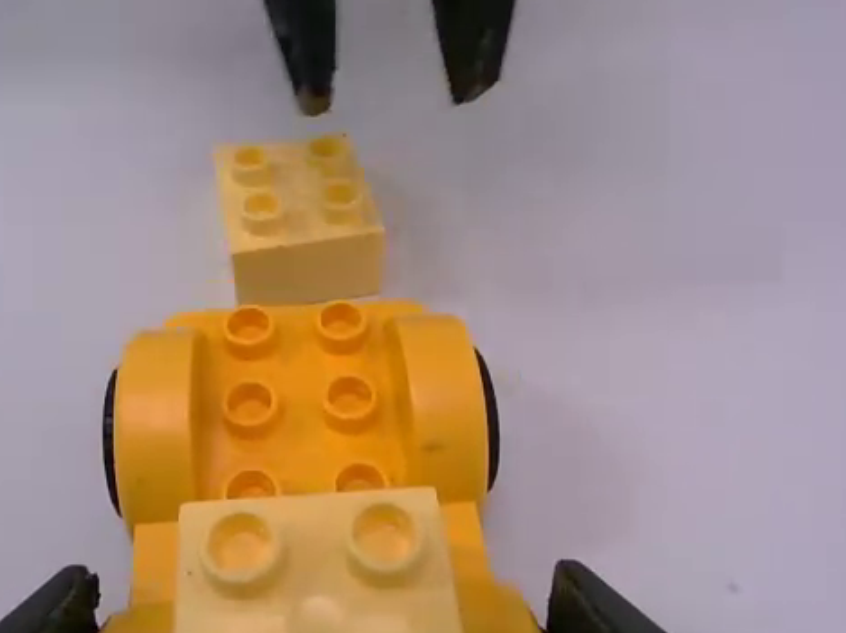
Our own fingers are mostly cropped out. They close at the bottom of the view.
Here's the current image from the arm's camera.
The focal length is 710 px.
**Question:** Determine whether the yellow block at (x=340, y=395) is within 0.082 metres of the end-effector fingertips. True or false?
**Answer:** true

